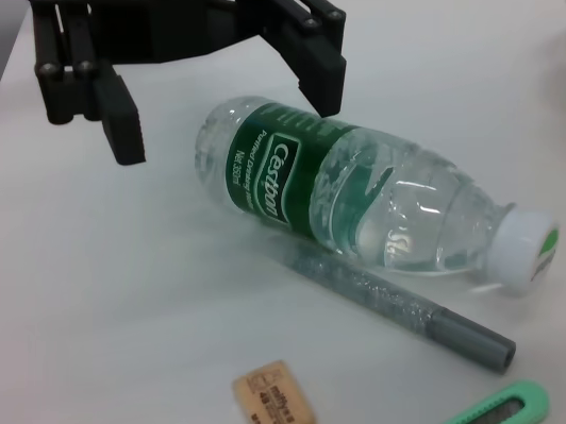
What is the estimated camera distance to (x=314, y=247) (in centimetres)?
30.6

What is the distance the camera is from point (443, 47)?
47.7 cm

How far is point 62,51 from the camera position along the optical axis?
8.67 inches

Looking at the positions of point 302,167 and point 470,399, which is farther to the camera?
point 302,167

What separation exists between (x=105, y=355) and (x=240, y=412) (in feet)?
0.237

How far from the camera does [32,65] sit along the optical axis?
21.99 inches

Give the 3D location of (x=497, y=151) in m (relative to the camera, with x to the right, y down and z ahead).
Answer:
(0.122, -0.034, 0.364)

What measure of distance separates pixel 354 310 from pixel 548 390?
3.32 inches

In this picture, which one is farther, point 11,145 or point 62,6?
point 11,145

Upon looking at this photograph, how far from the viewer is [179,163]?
40.5 cm

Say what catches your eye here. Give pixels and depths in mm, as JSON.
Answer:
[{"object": "small tan eraser", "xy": [273, 409], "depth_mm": 237}, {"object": "grey glue stick", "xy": [398, 302], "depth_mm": 270}]

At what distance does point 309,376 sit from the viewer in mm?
261

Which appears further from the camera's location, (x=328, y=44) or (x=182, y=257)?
(x=182, y=257)

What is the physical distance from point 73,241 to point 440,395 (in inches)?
8.45

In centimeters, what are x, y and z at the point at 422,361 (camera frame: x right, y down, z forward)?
(5.6, 6.1, 25.8)

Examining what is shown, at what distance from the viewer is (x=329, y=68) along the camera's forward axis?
220 mm

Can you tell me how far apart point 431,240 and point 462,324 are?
0.036 m

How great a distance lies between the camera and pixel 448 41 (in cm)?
48.2
